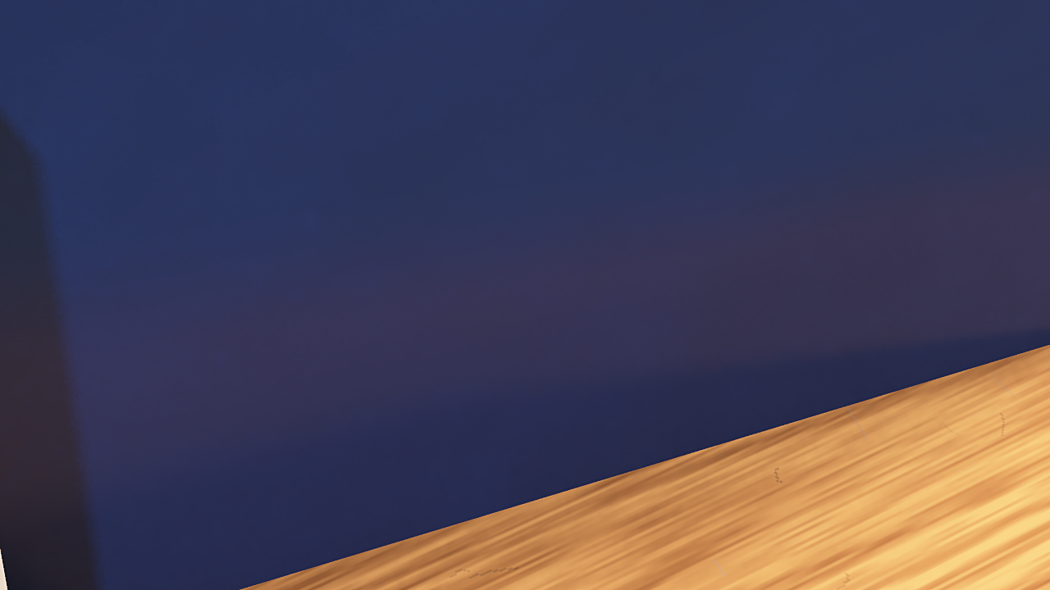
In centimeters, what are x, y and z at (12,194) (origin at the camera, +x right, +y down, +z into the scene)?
(-10.5, -2.1, 49.9)

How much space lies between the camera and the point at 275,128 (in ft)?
1.693

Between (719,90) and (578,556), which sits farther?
(578,556)

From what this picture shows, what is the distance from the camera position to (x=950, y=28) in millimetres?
581

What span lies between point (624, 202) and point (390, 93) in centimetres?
7.7

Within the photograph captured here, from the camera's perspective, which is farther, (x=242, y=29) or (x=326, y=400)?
(x=326, y=400)

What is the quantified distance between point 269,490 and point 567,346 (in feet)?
0.265

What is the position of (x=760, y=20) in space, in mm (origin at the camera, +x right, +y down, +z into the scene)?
(53, -62, 554)

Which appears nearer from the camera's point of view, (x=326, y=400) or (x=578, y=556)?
(x=326, y=400)

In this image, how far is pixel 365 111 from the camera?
1.717ft

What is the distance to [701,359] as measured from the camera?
625 mm

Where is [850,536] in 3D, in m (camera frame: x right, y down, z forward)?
(0.084, 0.062, 0.630)

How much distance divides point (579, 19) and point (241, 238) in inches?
3.47

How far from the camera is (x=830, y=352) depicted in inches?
25.42

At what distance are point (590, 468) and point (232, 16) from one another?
0.631 ft

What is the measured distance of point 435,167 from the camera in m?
0.543

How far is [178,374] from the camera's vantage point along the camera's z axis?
21.75 inches

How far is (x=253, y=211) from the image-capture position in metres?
0.529

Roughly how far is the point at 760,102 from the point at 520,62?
6.9 cm

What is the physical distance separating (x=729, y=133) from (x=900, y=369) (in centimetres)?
11.9

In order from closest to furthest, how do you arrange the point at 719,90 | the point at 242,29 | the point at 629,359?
the point at 242,29 → the point at 719,90 → the point at 629,359

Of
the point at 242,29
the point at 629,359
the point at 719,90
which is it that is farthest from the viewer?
the point at 629,359

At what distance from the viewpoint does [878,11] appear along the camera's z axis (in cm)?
56.7
